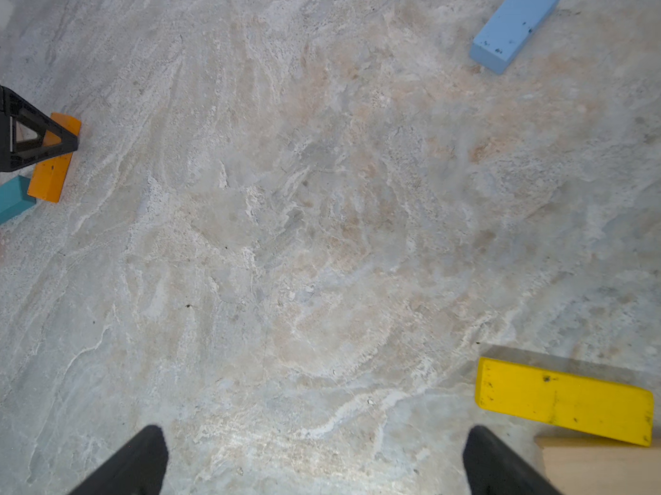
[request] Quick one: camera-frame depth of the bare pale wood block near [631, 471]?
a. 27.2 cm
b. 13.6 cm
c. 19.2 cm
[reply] c
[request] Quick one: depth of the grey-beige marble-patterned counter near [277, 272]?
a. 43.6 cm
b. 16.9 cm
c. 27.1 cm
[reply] c
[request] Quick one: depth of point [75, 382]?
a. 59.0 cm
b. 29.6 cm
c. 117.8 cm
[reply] b
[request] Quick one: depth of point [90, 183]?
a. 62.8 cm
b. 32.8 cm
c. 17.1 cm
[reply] b
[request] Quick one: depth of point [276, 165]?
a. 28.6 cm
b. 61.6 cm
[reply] a
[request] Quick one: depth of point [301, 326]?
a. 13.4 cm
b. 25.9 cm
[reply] b
